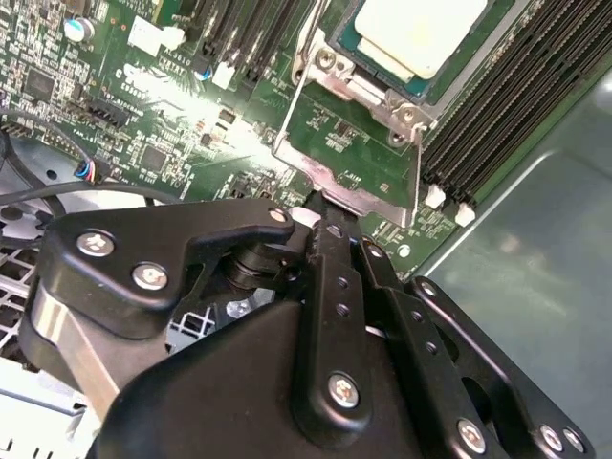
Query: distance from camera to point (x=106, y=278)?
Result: Approx. 6.4 cm
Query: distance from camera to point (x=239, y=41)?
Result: Approx. 16.2 cm
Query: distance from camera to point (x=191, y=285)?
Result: Approx. 9.5 cm
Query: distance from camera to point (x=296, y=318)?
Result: Approx. 8.3 cm
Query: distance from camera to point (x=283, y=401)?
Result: Approx. 6.3 cm
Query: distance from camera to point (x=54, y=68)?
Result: Approx. 17.1 cm
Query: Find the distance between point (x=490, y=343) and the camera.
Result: Approx. 10.4 cm
